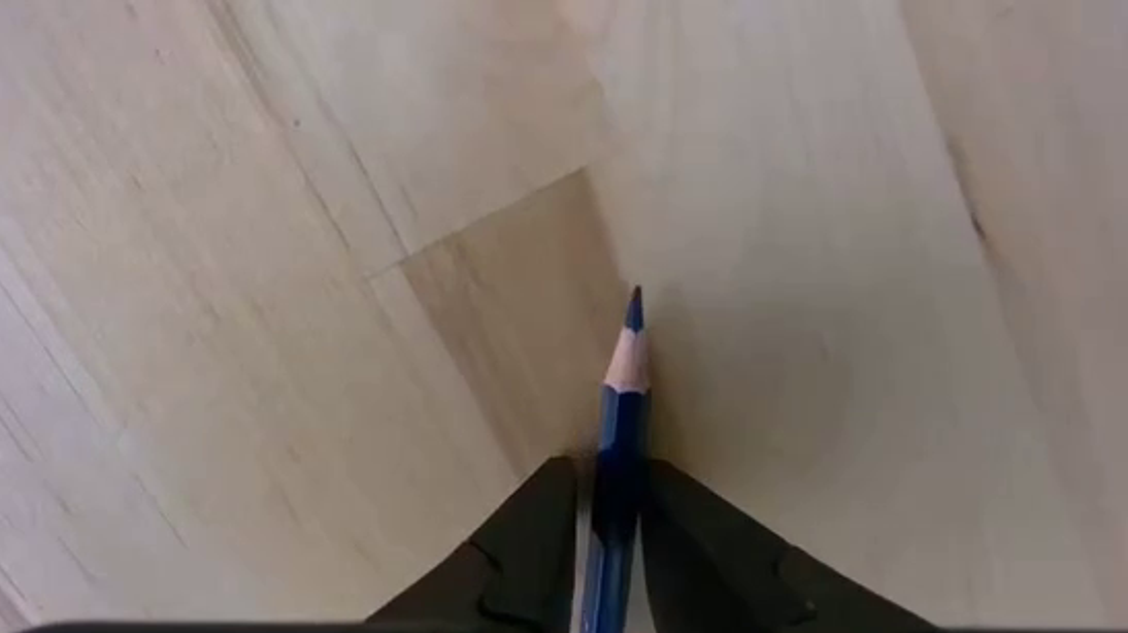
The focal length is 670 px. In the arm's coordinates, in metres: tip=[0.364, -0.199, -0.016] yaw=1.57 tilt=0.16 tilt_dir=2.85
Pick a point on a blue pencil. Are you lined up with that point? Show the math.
Blue pencil: pixel (613, 446)
Spot straight below the gripper: (618, 492)
Gap right in the image ≈ -0.002 m
Gap up in the image ≈ 0.011 m
Image right, in the arm's axes = (cos(yaw), sin(yaw)) = (cos(1.57), sin(1.57)) = (0.001, 1.000)
Image up, in the arm's axes = (-sin(yaw), cos(yaw)) = (-1.000, 0.001)
Move = gap right · image right + gap up · image up = -0.002 · (0.001, 1.000) + 0.011 · (-1.000, 0.001) = (-0.011, -0.002) m
New position = tip + move = (0.364, -0.199) + (-0.011, -0.002) = (0.353, -0.201) m
Distance to move = √((-0.011)² + (-0.002)²) = 0.011 m
Lined up (within 0.02 m)? 0.011 < 0.02, so yes
